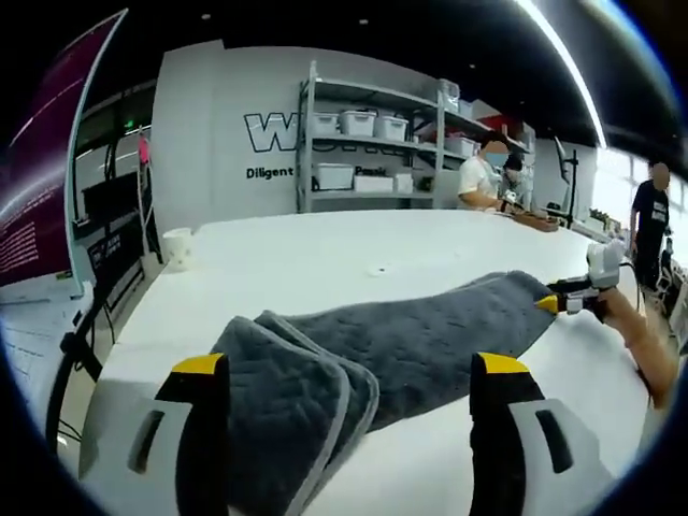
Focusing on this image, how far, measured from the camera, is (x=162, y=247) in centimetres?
190.6

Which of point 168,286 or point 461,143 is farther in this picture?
point 461,143

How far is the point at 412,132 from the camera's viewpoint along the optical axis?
273.4cm

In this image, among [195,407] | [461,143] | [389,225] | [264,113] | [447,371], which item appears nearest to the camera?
[195,407]

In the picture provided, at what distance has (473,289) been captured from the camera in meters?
0.361

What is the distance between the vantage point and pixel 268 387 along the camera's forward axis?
17.3 centimetres

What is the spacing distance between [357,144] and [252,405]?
9.226ft

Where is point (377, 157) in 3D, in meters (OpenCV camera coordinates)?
(0.370, -1.278, 2.701)

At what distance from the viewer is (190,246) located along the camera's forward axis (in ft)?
1.389

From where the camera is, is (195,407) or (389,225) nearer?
(195,407)

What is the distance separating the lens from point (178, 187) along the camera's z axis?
5.898ft

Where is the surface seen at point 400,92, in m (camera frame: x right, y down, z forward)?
(0.541, -1.728, 1.895)

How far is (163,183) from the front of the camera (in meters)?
1.682

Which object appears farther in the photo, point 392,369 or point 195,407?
point 392,369

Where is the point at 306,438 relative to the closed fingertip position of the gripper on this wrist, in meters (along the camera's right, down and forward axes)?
(-0.029, 0.086, 0.006)

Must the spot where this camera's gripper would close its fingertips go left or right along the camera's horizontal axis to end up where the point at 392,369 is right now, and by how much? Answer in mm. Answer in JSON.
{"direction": "right", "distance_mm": 47}

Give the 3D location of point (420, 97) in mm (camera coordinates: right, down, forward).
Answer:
(1010, -2250, 2507)

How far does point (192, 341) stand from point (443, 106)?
9.671 feet

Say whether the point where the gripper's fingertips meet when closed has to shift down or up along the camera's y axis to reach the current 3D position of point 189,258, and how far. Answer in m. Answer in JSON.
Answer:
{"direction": "up", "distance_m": 0.049}

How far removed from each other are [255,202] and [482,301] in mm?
2485

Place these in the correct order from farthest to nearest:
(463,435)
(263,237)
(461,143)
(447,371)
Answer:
(461,143), (263,237), (447,371), (463,435)

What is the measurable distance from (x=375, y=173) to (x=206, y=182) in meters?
2.021

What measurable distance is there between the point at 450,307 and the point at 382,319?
4.52 inches

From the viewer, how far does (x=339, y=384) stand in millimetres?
176

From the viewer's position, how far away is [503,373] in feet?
0.243

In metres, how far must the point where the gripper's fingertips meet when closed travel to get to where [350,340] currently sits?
0.129

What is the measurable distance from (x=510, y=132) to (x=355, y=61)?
3.706 meters
